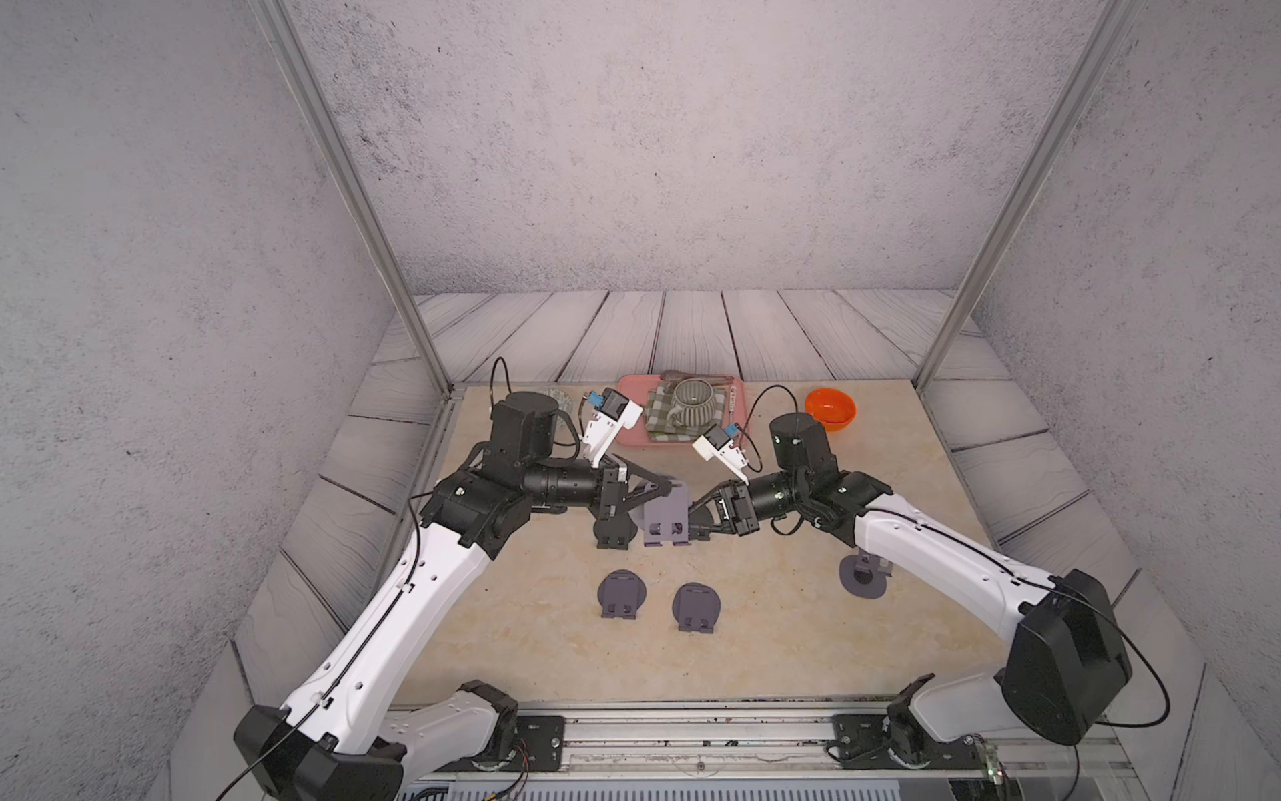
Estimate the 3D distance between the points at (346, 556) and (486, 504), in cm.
57.1
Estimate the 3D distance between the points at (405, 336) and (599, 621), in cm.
74.7
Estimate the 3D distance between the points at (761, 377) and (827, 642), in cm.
64.0
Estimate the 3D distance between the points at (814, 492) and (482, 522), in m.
0.398
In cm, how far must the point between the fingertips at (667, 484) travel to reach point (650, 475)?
3.2
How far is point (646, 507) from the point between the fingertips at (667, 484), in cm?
3.9
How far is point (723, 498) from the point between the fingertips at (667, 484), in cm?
8.2
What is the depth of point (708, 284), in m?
1.072
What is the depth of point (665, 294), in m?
1.092
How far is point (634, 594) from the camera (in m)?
0.884
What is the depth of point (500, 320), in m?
1.134
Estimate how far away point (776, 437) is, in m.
0.644
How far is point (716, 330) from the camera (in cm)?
116.1
